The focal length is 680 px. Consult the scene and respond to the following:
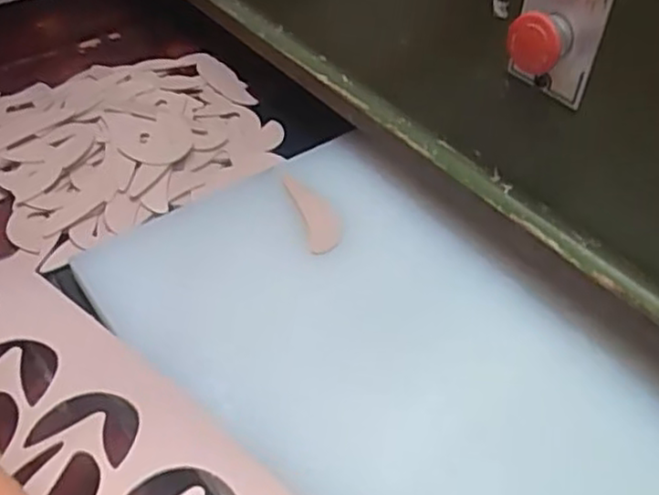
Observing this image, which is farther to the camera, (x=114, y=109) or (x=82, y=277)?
(x=114, y=109)

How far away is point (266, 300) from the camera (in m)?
0.59

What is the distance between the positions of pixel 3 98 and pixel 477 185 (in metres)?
0.55

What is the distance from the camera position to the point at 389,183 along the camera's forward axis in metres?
0.62

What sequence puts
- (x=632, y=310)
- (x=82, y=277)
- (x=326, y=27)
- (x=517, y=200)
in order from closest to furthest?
(x=632, y=310) → (x=517, y=200) → (x=82, y=277) → (x=326, y=27)

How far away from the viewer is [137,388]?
1.520ft

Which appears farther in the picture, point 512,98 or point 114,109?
point 114,109

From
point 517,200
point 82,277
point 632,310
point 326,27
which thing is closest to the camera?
point 632,310

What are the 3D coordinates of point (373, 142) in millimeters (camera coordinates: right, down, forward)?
(41, -97, 629)

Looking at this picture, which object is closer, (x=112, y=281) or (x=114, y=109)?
(x=112, y=281)

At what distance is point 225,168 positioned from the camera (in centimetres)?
67.6

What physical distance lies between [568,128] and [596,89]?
0.04 metres

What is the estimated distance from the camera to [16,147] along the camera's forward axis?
0.67 metres

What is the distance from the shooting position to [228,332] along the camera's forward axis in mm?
578

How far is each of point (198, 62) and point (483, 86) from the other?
0.43 m

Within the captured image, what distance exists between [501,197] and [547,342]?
4.46 inches

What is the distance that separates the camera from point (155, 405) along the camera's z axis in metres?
0.45

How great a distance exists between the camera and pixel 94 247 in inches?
23.65

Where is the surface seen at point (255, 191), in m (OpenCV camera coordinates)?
(-0.069, -0.052, 0.630)

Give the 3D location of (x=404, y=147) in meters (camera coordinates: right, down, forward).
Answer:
(0.065, -0.087, 0.591)

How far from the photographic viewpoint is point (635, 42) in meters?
0.40

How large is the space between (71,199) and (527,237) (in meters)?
0.41

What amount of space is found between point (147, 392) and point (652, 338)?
33.8cm
